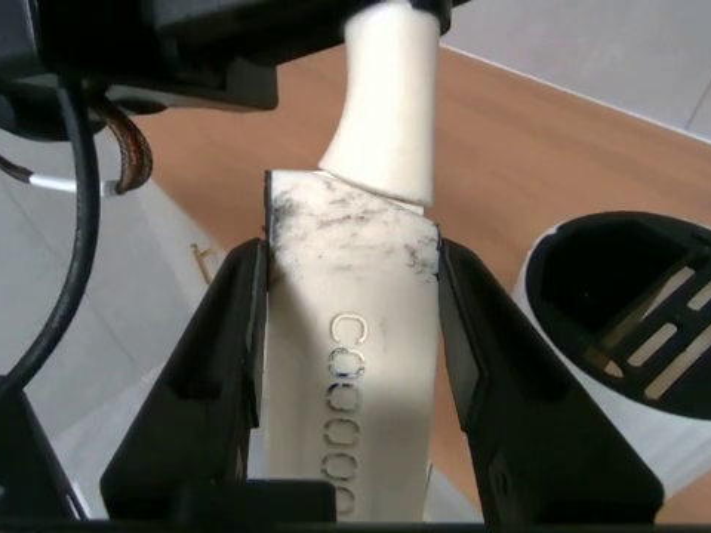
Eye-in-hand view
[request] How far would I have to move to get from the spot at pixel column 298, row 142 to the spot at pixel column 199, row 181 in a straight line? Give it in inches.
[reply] Roughly 7.1 inches.
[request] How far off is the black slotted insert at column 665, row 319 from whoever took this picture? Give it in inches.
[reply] Roughly 11.8 inches.
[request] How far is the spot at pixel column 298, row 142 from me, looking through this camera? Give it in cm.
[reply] Roughly 81.9 centimeters.
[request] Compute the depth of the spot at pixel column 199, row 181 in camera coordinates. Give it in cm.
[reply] Roughly 76.0 centimeters.
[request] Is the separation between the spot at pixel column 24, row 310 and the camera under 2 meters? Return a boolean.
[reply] True
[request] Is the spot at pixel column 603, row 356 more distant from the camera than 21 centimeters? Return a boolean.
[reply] True
